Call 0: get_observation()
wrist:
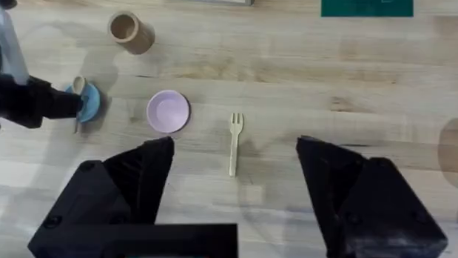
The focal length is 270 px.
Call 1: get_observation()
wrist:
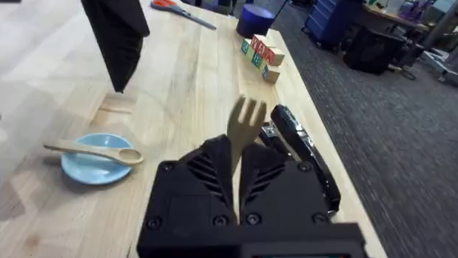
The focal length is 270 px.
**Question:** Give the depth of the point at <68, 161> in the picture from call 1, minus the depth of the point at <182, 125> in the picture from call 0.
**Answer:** -18.0 cm

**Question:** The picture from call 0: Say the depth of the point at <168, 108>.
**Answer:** 50.3 cm

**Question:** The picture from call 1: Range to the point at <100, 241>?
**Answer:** 26.6 cm

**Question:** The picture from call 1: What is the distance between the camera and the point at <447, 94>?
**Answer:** 379.7 cm

